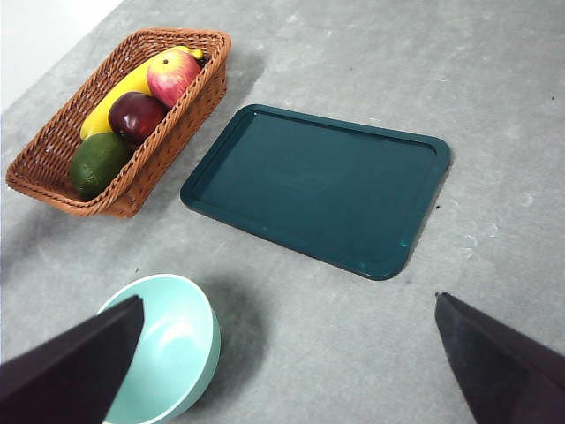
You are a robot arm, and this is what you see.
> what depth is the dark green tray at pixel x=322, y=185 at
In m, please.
0.412
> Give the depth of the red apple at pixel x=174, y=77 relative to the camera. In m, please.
0.479
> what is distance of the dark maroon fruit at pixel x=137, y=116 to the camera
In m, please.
0.470
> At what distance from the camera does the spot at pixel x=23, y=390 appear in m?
0.075
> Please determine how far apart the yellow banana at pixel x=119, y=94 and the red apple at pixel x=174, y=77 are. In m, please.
0.089
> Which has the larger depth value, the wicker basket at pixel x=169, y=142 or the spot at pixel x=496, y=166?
wicker basket at pixel x=169, y=142
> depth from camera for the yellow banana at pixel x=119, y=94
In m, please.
0.514
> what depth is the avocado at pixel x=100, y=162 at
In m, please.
0.449
